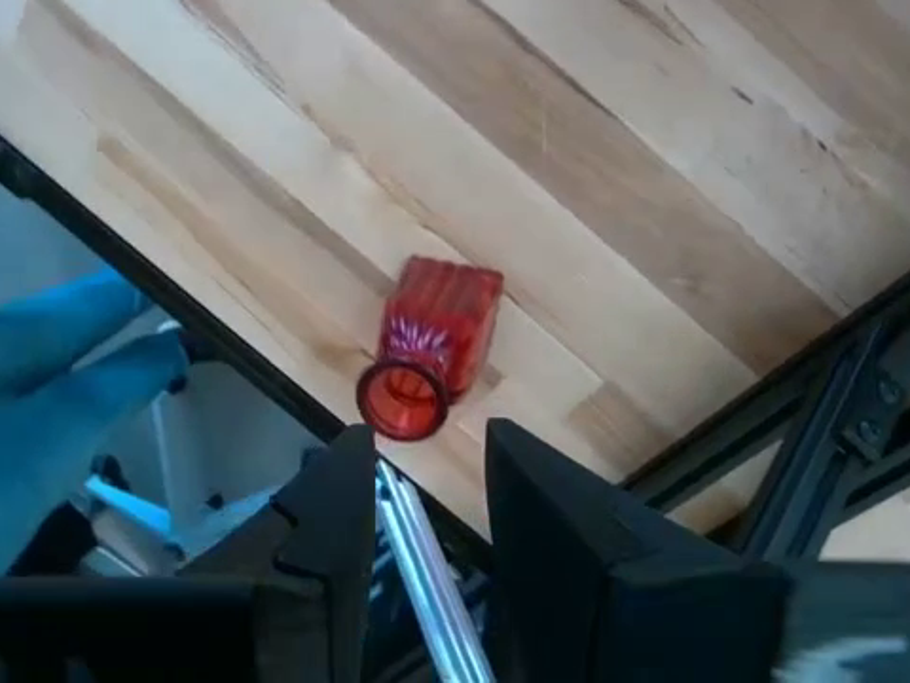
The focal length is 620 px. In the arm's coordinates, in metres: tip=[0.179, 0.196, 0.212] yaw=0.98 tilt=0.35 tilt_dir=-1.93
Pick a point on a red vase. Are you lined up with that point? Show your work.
Red vase: pixel (429, 346)
Going straight down, the gripper lands at: (548, 197)
Offset right in the image ≈ -0.036 m
Offset up in the image ≈ -0.049 m
Image right, in the arm's axes = (cos(yaw), sin(yaw)) = (cos(0.98), sin(0.98)) = (0.557, 0.830)
Image up, in the arm's axes = (-sin(yaw), cos(yaw)) = (-0.830, 0.557)
Move = offset right · image right + offset up · image up = -0.036 · (0.557, 0.830) + (-0.049) · (-0.830, 0.557) = (0.021, -0.057) m
Goal = tip + move = (0.179, 0.196) + (0.021, -0.057) = (0.200, 0.139) m
Length of the move = √(0.021² + (-0.057)²) = 0.061 m
Lined up (within 0.02 m)? 0.061 ≥ 0.02, so no
